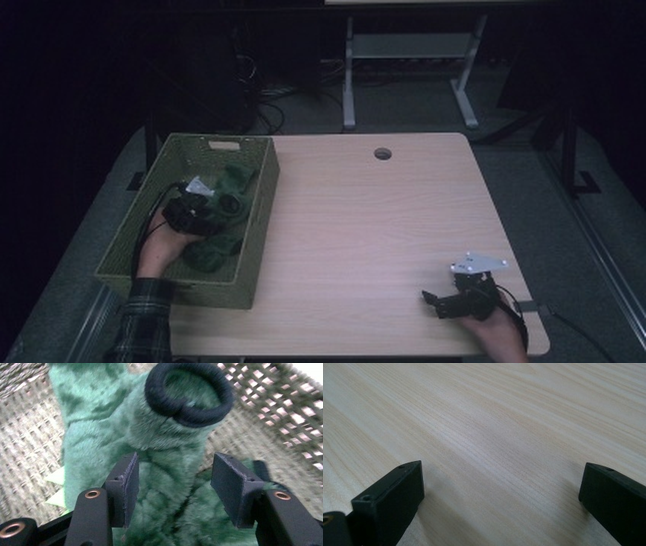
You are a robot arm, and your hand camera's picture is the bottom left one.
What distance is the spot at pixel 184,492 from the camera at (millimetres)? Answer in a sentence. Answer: Relative to the camera, the spot at pixel 184,492 sits at a depth of 123 millimetres.
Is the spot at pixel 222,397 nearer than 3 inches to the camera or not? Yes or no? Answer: No
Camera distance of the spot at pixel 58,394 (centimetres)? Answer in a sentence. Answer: From where the picture was taken, the spot at pixel 58,394 is about 16.4 centimetres away.
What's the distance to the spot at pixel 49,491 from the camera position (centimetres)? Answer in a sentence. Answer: In camera coordinates, the spot at pixel 49,491 has a depth of 17.1 centimetres.
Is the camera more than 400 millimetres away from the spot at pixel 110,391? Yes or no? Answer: No
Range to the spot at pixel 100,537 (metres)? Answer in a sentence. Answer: The spot at pixel 100,537 appears at a camera distance of 0.048 metres.
